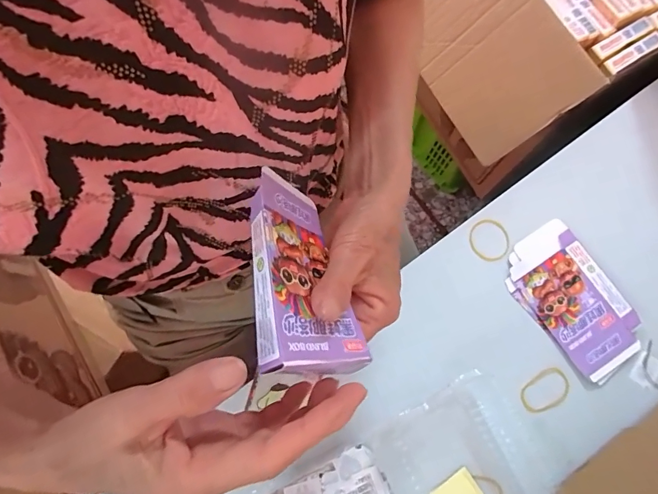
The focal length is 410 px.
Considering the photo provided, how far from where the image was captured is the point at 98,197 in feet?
0.777

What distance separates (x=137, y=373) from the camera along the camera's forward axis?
818mm

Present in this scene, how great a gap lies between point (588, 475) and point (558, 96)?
0.434m

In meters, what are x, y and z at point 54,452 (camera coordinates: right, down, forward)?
(-0.127, 0.096, 0.200)

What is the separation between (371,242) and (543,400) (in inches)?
10.56

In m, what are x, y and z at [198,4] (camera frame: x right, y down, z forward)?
(-0.062, -0.116, 0.201)

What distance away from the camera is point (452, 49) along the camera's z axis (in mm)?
572

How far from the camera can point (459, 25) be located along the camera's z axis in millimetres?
562

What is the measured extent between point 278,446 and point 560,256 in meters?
0.359

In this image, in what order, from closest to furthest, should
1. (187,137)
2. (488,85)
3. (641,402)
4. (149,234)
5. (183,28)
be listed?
(183,28) → (187,137) → (149,234) → (641,402) → (488,85)

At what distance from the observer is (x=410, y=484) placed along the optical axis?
372mm

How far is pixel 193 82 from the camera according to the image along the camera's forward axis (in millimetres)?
230

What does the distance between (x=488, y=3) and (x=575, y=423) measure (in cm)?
52.3

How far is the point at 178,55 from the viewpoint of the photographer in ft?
0.709

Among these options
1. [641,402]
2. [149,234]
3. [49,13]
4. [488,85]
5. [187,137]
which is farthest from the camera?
[488,85]

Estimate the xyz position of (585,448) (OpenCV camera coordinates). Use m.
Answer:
(0.250, 0.196, 0.387)

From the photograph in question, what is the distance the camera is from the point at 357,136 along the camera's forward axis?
329 mm

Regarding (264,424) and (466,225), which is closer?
(264,424)

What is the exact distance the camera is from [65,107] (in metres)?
0.204

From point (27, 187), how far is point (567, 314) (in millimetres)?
445

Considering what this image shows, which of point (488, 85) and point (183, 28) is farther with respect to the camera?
point (488, 85)

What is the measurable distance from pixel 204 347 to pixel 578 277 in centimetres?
41.6

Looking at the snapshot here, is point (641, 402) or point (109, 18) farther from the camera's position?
point (641, 402)
